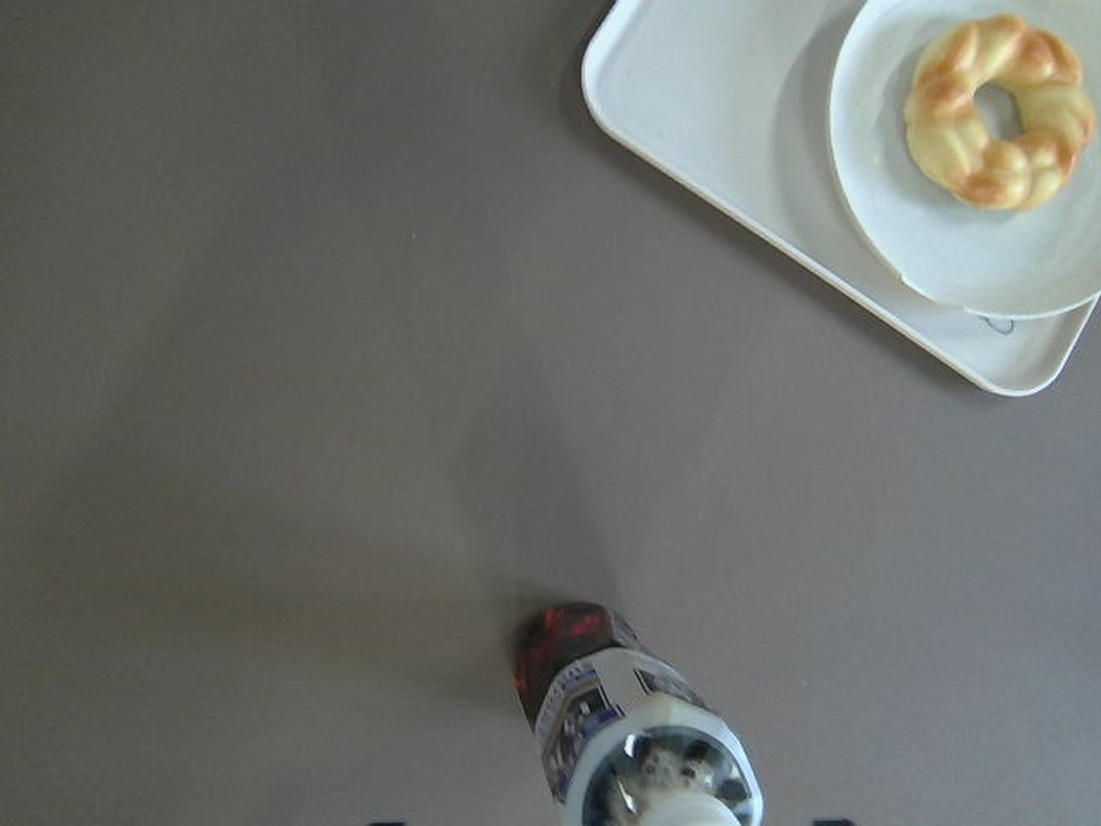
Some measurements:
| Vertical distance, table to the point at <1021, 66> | 26 millimetres |
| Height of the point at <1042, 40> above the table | 29 millimetres |
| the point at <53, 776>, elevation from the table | 0 millimetres |
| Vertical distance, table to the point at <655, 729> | 166 millimetres |
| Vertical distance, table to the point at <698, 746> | 171 millimetres |
